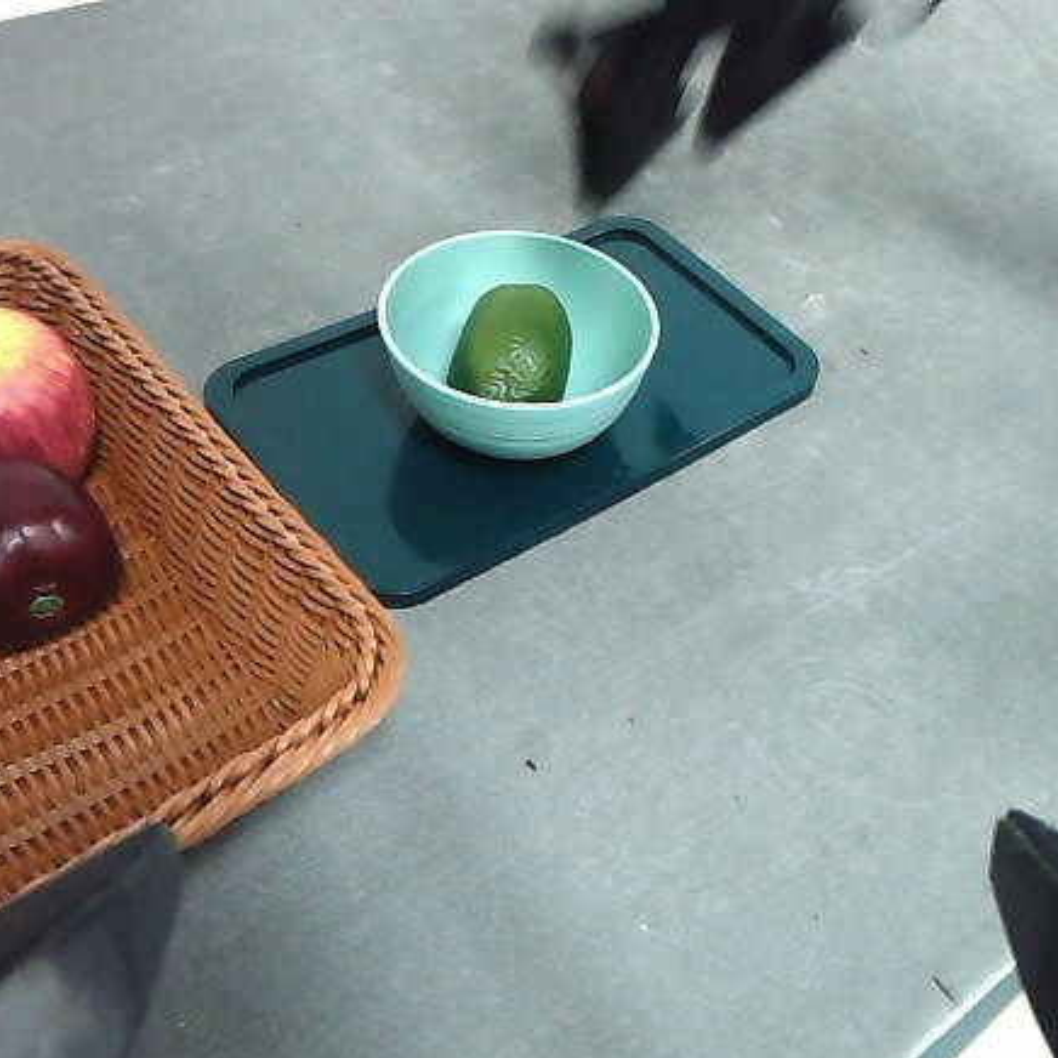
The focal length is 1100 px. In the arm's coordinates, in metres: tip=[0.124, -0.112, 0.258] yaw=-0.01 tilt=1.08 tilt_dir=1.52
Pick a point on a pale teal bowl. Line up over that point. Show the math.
Pale teal bowl: pixel (605, 384)
Spot straight below the gripper: below the image
Gap right in the image: about 0.021 m
Gap up in the image: about 0.335 m
Image right, in the arm's axes = (cos(yaw), sin(yaw)) = (cos(-0.01), sin(-0.01)) = (1.000, -0.010)
Image up, in the arm's axes = (-sin(yaw), cos(yaw)) = (0.010, 1.000)
Move = gap right * image right + gap up * image up = 0.021 * (1.000, -0.010) + 0.335 * (0.010, 1.000) = (0.024, 0.335) m
New position = tip + move = (0.124, -0.112) + (0.024, 0.335) = (0.148, 0.223) m
Length of the move = sqrt(0.024^2 + 0.335^2) = 0.336 m
Lined up to begin with (within 0.02 m)? 0.336 >= 0.02, so no
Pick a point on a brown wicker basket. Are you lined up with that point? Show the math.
Brown wicker basket: pixel (258, 653)
Spot straight below the gripper: below the image
Gap right in the image: about -0.108 m
Gap up in the image: about 0.190 m
Image right, in the arm's axes = (cos(yaw), sin(yaw)) = (cos(-0.01), sin(-0.01)) = (1.000, -0.010)
Image up, in the arm's axes = (-sin(yaw), cos(yaw)) = (0.010, 1.000)
Move = gap right * image right + gap up * image up = -0.108 * (1.000, -0.010) + 0.190 * (0.010, 1.000) = (-0.106, 0.191) m
New position = tip + move = (0.124, -0.112) + (-0.106, 0.191) = (0.018, 0.079) m
Length of the move = sqrt((-0.106)^2 + 0.191^2) = 0.218 m
Lined up (within 0.02 m)? 0.218 >= 0.02, so no
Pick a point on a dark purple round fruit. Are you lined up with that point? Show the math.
Dark purple round fruit: pixel (15, 552)
Spot straight below the gripper: below the image
Gap right in the image: about -0.180 m
Gap up in the image: about 0.193 m
Image right, in the arm's axes = (cos(yaw), sin(yaw)) = (cos(-0.01), sin(-0.01)) = (1.000, -0.010)
Image up, in the arm's axes = (-sin(yaw), cos(yaw)) = (0.010, 1.000)
Move = gap right * image right + gap up * image up = -0.180 * (1.000, -0.010) + 0.193 * (0.010, 1.000) = (-0.178, 0.195) m
New position = tip + move = (0.124, -0.112) + (-0.178, 0.195) = (-0.054, 0.083) m
Length of the move = sqrt((-0.178)^2 + 0.195^2) = 0.264 m
Lined up (within 0.02 m)? 0.264 >= 0.02, so no
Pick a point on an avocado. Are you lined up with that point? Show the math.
Avocado: pixel (513, 343)
Spot straight below the gripper: below the image
Gap right in the image: about -0.020 m
Gap up in the image: about 0.334 m
Image right, in the arm's axes = (cos(yaw), sin(yaw)) = (cos(-0.01), sin(-0.01)) = (1.000, -0.010)
Image up, in the arm's axes = (-sin(yaw), cos(yaw)) = (0.010, 1.000)
Move = gap right * image right + gap up * image up = -0.020 * (1.000, -0.010) + 0.334 * (0.010, 1.000) = (-0.017, 0.334) m
New position = tip + move = (0.124, -0.112) + (-0.017, 0.334) = (0.107, 0.222) m
Length of the move = sqrt((-0.017)^2 + 0.334^2) = 0.334 m
Lined up (within 0.02 m)? 0.334 >= 0.02, so no
